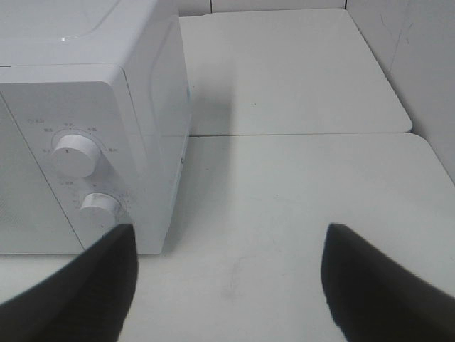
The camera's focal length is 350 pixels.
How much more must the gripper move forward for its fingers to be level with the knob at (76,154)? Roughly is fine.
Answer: 0.19 m along the approach axis.
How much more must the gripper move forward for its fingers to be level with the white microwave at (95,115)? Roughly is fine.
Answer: 0.19 m along the approach axis.
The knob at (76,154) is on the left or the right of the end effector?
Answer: Hmm, left.
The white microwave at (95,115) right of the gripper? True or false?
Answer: False.
